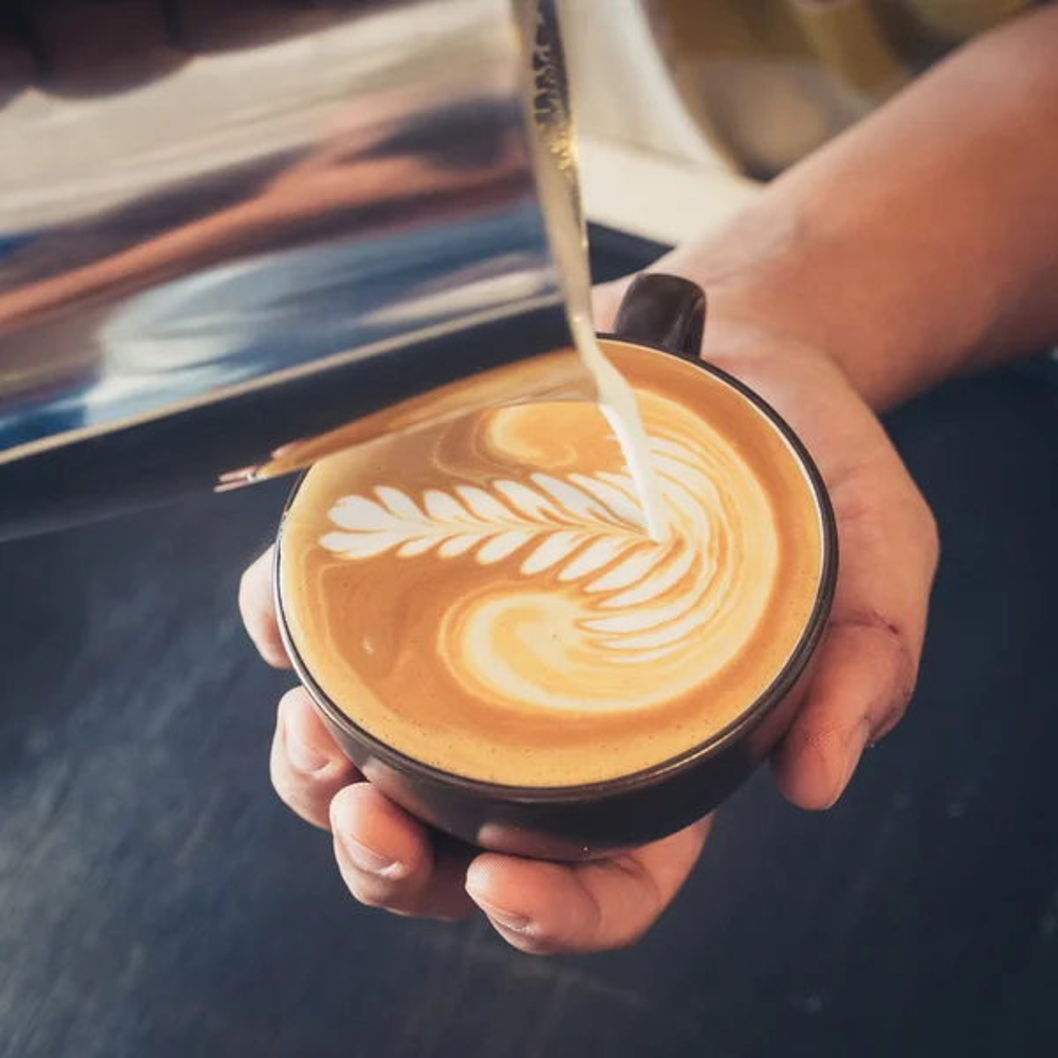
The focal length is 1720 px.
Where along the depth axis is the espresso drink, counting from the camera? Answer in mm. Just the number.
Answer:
321
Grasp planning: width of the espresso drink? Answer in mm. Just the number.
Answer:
99
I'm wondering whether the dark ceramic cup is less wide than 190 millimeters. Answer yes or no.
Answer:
yes
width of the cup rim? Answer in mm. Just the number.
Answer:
87
